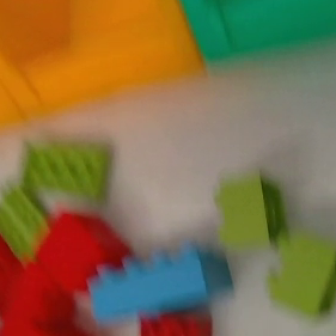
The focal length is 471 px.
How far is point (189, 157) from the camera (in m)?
0.26
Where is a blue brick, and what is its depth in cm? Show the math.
Location: (157, 284)
Endpoints: (91, 305), (228, 265)
Span in pixels = √((228 − 91)² + (305 − 265)²) = 143 px
Real span ≈ 7.0 cm
Depth = focal length × real span / span in pixels = 471 × 7.0 / 143 = 23.1 cm
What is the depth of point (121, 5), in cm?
30.1
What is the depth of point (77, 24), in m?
0.32
